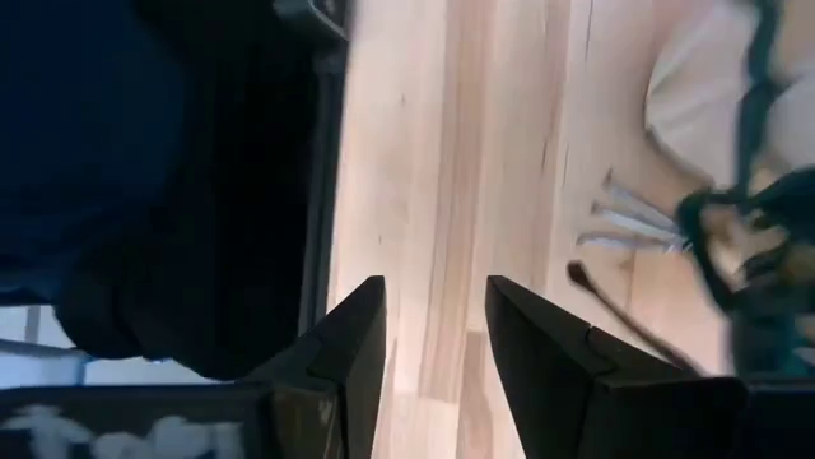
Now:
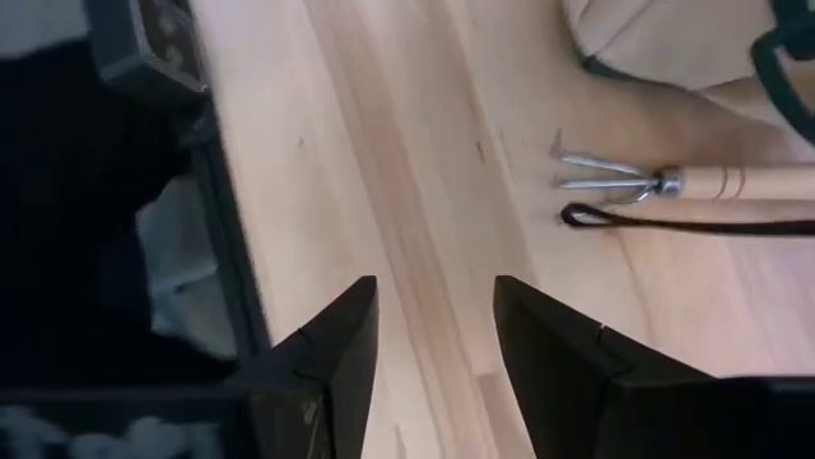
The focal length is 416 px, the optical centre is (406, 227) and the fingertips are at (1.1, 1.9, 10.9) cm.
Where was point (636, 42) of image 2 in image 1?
[689, 134]
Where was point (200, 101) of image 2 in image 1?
[338, 39]
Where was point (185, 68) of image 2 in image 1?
[335, 16]
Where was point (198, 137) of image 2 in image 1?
[329, 69]
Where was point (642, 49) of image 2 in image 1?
[693, 141]
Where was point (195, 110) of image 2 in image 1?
[333, 45]
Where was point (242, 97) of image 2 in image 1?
[371, 53]
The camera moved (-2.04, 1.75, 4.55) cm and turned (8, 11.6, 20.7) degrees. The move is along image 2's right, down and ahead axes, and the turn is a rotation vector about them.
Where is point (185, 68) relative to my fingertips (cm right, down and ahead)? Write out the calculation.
Same point in image 1: (335, 16)
Lens distortion: small
Corrected for the turn = (335, 16) rotated by (-8, -11.6, -20.7) degrees = (189, 125)
Shift in y = 125 − 68 = 57 px
Pixels from centre = 125 − 227 = -102 px
Depth = (focal length × move down − pixels from centre × move ahead) ÷ shift = (416 × 1.75 − (-102) × 4.55) ÷ 57 = (728 − (-464.1)) ÷ 57 = 1192.1 ÷ 57 = 20.9 cm
Right of the camera = (x − centre x) × depth ÷ focal length = (185 − 406) × 20.9 ÷ 416 = -11.1 cm
Down from the camera = (y − centre y) × depth ÷ focal length = (68 − 227) × 20.9 ÷ 416 = -8.0 cm
Offset = (right, down, depth) − fingertips = (-11.1, -8.0, 20.9) − (1.1, 1.9, 10.9) = (-12.2, -9.9, 10.0) cm
Would the fingertips close on that exact spot? no
